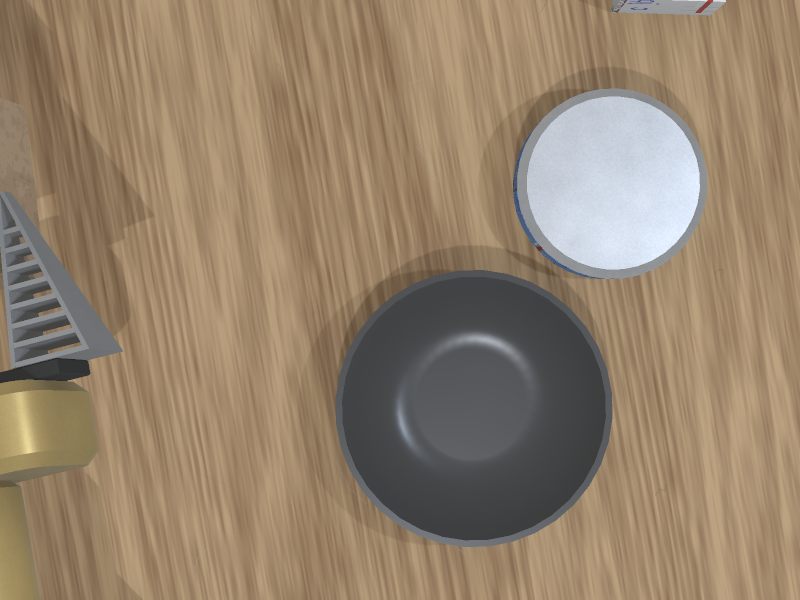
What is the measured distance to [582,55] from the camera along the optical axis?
30.21 inches

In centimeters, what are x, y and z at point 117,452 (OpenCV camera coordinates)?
(-13.2, 7.1, 76.9)

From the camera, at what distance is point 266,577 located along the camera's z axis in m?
0.77

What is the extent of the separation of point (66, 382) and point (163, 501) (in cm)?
15.5

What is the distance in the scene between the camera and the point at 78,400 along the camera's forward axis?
2.050 feet

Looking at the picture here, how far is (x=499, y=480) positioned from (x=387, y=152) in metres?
0.16

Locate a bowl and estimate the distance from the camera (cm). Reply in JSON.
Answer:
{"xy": [473, 408], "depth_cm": 76.5}

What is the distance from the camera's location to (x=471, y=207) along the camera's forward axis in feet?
2.52

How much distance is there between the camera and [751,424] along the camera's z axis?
2.522 ft

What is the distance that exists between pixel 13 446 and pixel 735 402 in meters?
0.34

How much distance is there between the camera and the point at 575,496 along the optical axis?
739 mm

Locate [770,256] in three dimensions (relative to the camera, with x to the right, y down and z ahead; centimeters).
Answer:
(17.2, -2.0, 76.8)

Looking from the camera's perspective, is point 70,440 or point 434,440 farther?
point 434,440

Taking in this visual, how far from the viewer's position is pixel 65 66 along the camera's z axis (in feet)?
2.52

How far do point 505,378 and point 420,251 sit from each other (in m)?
0.07

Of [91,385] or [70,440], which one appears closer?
[70,440]

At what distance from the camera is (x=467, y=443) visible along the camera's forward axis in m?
0.77
